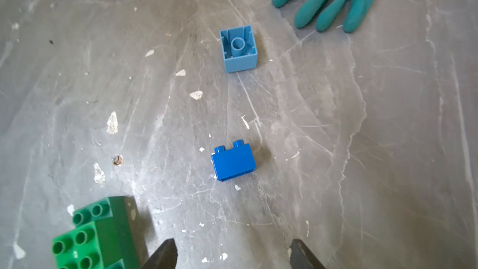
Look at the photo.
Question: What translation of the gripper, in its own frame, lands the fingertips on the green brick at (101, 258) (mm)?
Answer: 91 millimeters left / 33 millimeters down / 17 millimeters forward

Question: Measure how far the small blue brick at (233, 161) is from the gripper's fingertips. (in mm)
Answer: approx. 61 millimeters

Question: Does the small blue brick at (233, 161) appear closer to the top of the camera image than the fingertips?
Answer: yes

